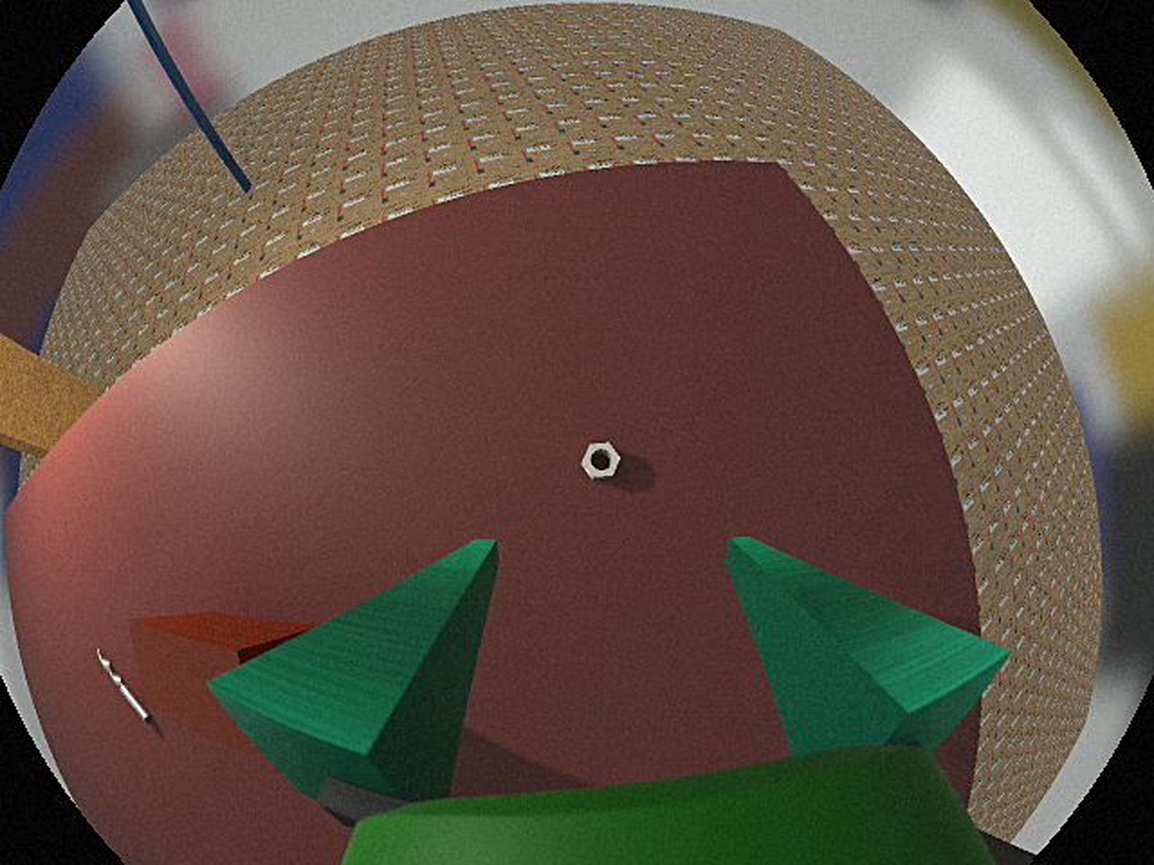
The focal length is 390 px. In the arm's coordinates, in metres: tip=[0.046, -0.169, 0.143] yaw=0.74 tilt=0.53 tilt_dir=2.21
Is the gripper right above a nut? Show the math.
Nut: at (604, 451)
Where the gripper would land: (593, 546)
Offset right in the picture ≈ 0.005 m
Offset up in the picture ≈ 0.047 m
Picture right, in the arm's axes = (cos(yaw), sin(yaw)) = (cos(0.74), sin(0.74)) = (0.738, 0.674)
Picture up, in the arm's axes = (-sin(yaw), cos(yaw)) = (-0.674, 0.738)
Move = offset right × picture right + offset up × picture up = 0.005 × (0.738, 0.674) + 0.047 × (-0.674, 0.738) = (-0.028, 0.038) m
New position = tip + move = (0.046, -0.169) + (-0.028, 0.038) = (0.018, -0.131) m
Distance to move = √((-0.028)² + 0.038²) = 0.047 m
Lined up (within 0.02 m)? 0.047 ≥ 0.02, so no
